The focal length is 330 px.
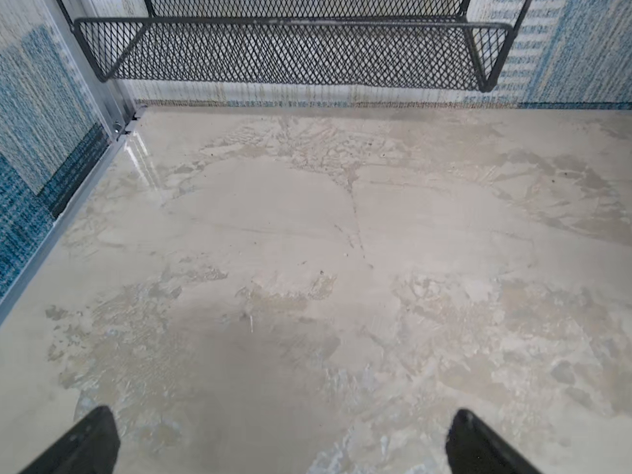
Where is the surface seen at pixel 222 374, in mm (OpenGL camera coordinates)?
(-60, -82, -203)

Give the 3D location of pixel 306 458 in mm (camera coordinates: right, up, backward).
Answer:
(-6, -113, -177)

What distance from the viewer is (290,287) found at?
24.2 centimetres

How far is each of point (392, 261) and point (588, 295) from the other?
13.2cm

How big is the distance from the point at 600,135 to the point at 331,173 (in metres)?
0.276

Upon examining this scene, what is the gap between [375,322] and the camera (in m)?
0.227

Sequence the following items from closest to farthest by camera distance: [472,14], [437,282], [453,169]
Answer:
[437,282], [453,169], [472,14]

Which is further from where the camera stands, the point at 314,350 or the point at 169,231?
the point at 169,231

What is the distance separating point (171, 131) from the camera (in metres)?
0.366

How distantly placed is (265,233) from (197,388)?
123 mm

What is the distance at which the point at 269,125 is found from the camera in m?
0.373

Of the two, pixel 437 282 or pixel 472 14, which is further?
pixel 472 14

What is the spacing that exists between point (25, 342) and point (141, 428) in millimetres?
111

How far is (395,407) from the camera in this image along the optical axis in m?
0.194

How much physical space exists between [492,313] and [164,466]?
22.2 cm

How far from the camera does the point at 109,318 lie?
0.224 meters

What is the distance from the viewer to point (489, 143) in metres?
0.347

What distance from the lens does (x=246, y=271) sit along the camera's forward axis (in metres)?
0.250

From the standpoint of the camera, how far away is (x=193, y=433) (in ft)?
0.598

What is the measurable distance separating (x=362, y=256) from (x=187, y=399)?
154mm

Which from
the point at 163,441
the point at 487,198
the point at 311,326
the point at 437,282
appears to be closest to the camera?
the point at 163,441

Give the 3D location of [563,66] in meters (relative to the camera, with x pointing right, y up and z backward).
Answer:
(0.270, 0.175, -0.385)

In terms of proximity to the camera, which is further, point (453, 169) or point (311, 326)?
point (453, 169)
